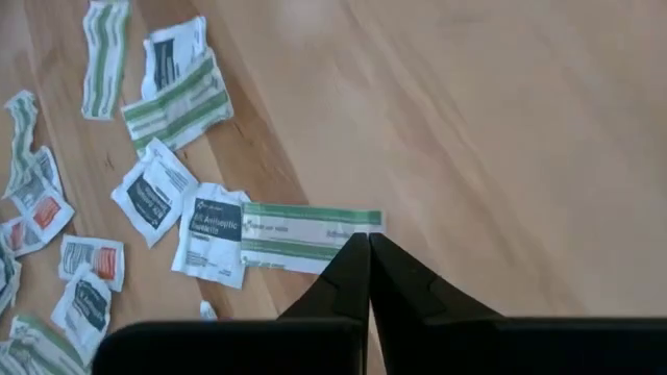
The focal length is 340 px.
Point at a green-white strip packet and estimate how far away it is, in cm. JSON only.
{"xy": [295, 235], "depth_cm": 18.1}
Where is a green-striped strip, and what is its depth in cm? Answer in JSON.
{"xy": [350, 217], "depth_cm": 17.2}
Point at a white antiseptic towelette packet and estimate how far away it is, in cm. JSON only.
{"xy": [149, 194], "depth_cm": 21.6}
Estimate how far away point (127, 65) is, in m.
0.235
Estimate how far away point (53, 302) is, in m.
0.243
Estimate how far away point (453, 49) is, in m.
0.161
